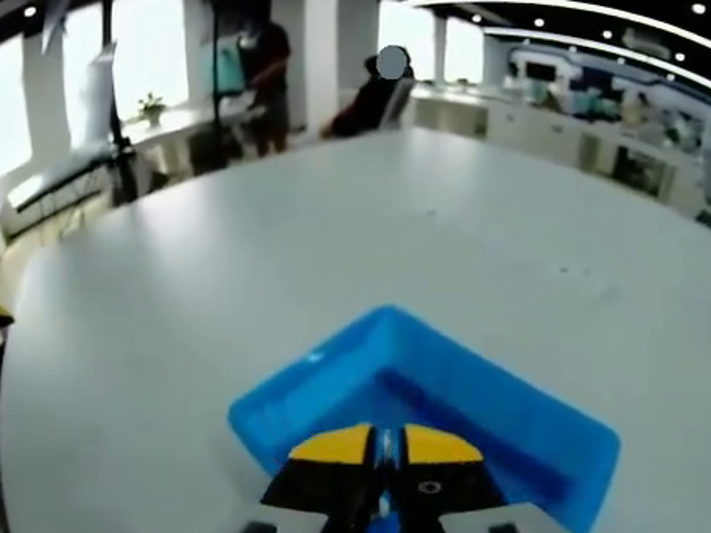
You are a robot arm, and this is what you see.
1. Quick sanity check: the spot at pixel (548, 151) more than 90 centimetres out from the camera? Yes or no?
Yes.
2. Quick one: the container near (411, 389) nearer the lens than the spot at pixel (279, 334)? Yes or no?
Yes.
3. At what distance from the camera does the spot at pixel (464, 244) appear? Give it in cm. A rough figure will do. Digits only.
38
